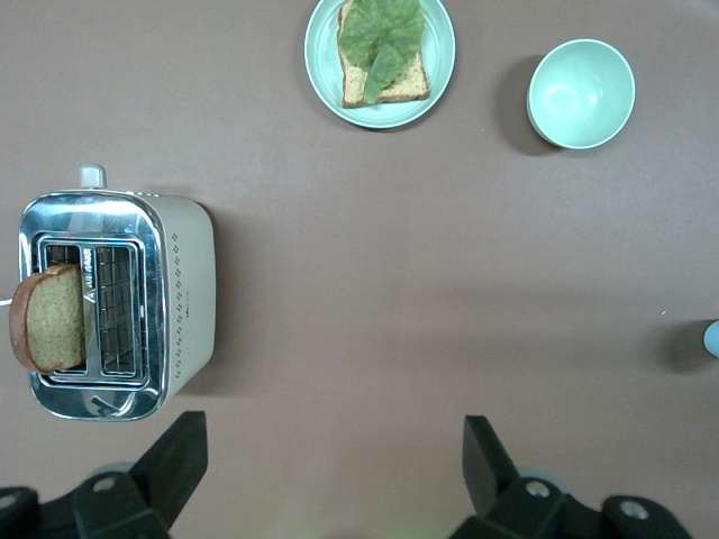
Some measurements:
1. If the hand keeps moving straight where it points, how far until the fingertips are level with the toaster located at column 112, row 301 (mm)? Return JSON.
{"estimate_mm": 303}
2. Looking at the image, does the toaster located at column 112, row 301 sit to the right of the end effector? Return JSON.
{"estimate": false}
